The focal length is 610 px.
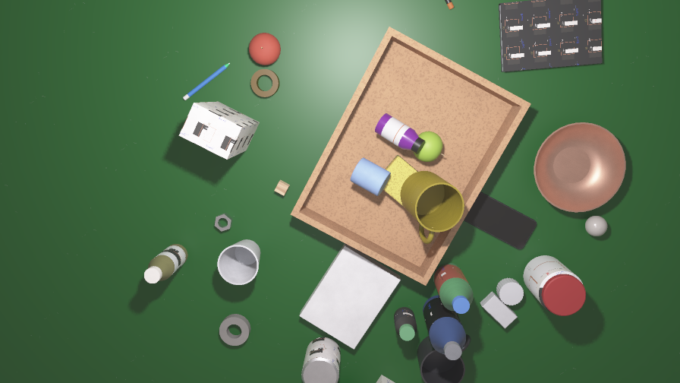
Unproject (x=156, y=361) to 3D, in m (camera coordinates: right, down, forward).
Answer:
(-0.398, 0.369, 1.320)

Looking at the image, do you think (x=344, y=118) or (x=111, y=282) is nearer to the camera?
(x=344, y=118)

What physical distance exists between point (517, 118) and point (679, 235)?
43.5 centimetres

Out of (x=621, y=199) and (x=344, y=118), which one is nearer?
(x=344, y=118)

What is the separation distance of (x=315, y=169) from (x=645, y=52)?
68.0 centimetres

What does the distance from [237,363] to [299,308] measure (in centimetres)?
18.4

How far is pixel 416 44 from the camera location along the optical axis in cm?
112.1

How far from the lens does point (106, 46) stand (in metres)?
1.217

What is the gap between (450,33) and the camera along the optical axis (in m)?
1.188

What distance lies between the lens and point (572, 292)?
3.672ft

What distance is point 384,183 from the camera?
1.163 m

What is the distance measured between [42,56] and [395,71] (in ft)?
2.340

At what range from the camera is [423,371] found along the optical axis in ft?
4.116

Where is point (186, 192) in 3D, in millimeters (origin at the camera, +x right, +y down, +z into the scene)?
(-319, 2, 1258)

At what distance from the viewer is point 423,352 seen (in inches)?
48.64

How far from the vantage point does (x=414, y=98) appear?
3.960 ft

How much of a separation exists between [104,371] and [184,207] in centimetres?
41.3

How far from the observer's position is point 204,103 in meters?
1.101

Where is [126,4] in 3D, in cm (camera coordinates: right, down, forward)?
(-42.3, -36.9, 120.3)

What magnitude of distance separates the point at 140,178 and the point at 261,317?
1.269ft
